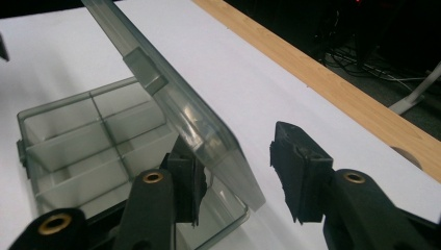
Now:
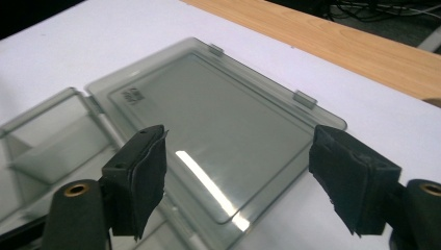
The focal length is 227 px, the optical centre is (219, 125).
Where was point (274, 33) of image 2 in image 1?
[292, 71]
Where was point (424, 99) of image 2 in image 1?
[390, 146]
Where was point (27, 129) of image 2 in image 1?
[104, 97]
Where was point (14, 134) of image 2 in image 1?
[95, 99]
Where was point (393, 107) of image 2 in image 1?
[370, 146]
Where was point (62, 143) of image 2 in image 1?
[138, 114]
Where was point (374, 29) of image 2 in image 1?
[358, 83]
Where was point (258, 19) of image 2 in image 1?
[281, 56]
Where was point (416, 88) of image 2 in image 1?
[386, 137]
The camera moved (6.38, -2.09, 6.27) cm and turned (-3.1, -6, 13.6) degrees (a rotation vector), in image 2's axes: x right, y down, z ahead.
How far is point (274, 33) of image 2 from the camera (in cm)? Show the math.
Same point in image 1: (292, 71)
Lens distortion: small
Corrected for the turn = (292, 71) rotated by (3.1, 6, -13.6) degrees = (303, 36)
Disparity in x = 303 − 274 = 29 px
Pixels from centre = 303 − 219 = 84 px
Depth = (focal length × move right − pixels from centre × move ahead) ÷ disparity = (227 × 6.38 − 84 × 6.27) ÷ 29 = (1448.26 − 526.68) ÷ 29 = 921.58 ÷ 29 = 31.8 cm
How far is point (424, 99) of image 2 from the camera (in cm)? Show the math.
Same point in image 1: (390, 146)
Lens distortion: small
Corrected for the turn = (390, 146) rotated by (3.1, 6, -13.6) degrees = (429, 88)
Disparity in y = 88 − 99 = -11 px
Pixels from centre = 88 − 125 = -37 px
Depth = (focal length × move down − pixels from centre × move ahead) ÷ disparity = (227 × (-2.09) − (-37) × 6.27) ÷ (-11) = (-474.43 − (-231.99)) ÷ (-11) = -242.44 ÷ (-11) = 22.0 cm
